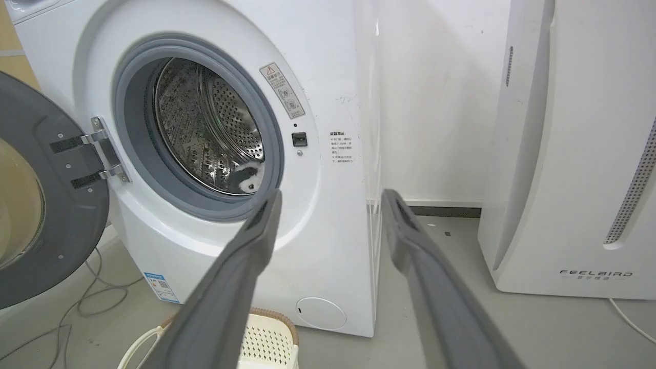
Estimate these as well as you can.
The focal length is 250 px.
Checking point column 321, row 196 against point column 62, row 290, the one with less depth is point column 321, row 196.
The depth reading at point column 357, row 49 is 30.4 cm.
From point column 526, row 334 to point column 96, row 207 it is 95.9 cm.
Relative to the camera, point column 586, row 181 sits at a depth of 43.7 cm.
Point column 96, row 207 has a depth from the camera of 49.5 cm.
